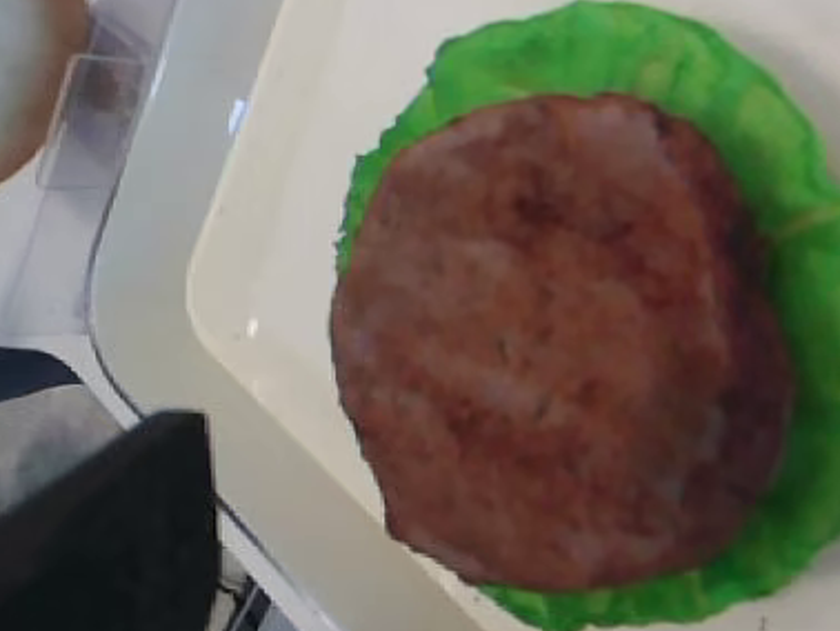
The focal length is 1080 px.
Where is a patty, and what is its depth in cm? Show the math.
Pixel: (565, 374)
Opposite edges: (501, 104), (612, 585)
Size in the image = √((612 − 501)² + (585 − 104)²) = 494 px
Physical size ≈ 8.2 cm
Depth = focal length × physical size ÷ size in the image = 1080 × 8.2 ÷ 494 = 17.9 cm
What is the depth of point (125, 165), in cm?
28.6
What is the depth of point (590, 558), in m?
0.175
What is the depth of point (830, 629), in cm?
20.3
